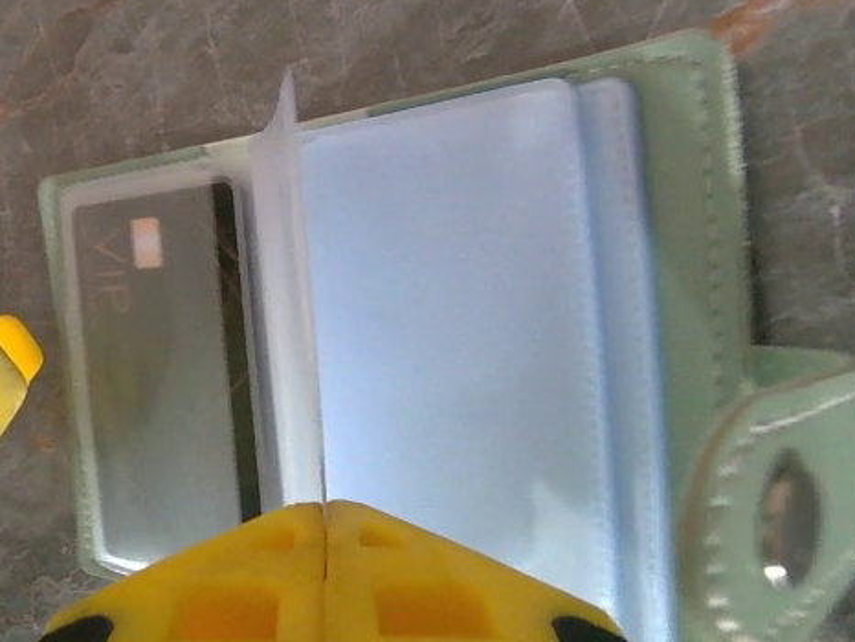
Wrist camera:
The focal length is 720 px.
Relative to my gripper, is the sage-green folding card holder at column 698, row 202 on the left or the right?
right
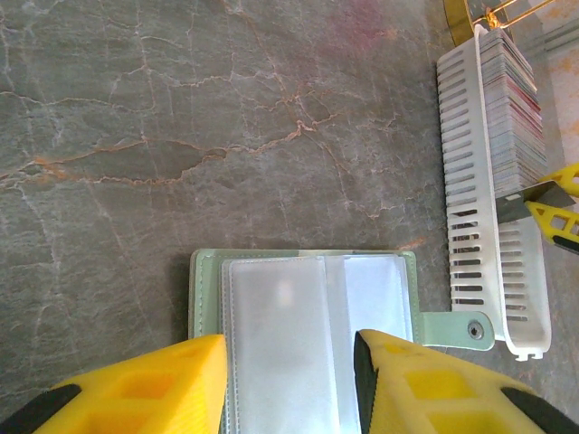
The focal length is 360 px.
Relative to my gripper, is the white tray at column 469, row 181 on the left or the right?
right
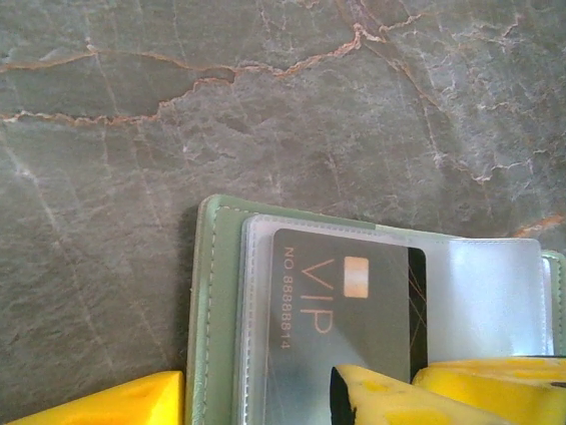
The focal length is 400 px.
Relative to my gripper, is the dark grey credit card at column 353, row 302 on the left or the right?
right
